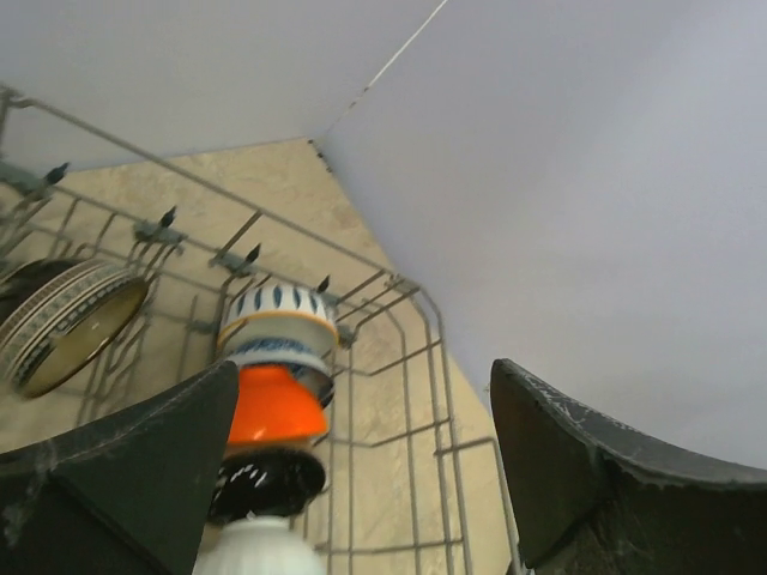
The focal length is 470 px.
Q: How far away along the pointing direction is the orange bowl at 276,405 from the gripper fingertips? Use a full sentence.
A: The along-axis distance from the fingertips to the orange bowl at 276,405 works out to 9.9 cm.
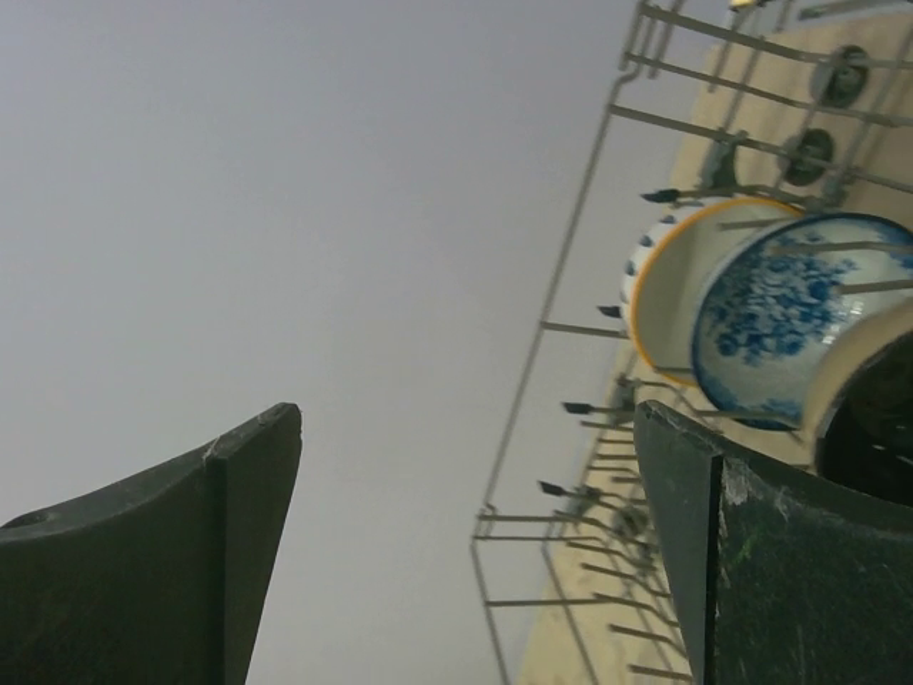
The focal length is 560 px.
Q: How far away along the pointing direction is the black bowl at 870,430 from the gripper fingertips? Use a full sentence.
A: The along-axis distance from the fingertips to the black bowl at 870,430 works out to 4.3 cm.
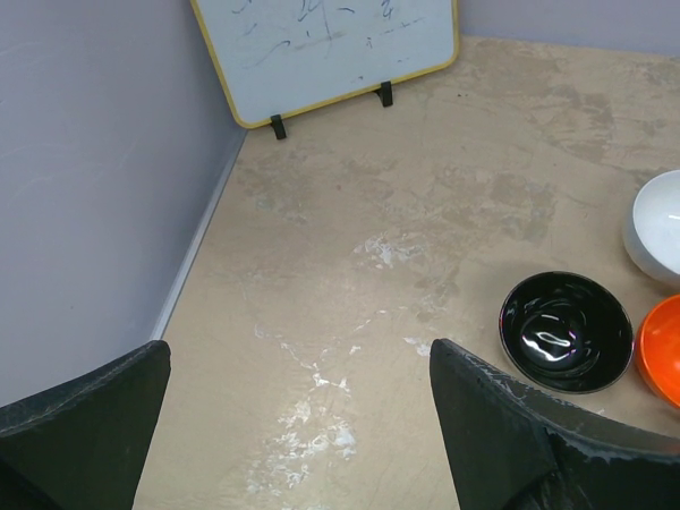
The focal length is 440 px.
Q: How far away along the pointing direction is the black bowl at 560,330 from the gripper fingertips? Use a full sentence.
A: The along-axis distance from the fingertips to the black bowl at 560,330 works out to 16.5 cm.
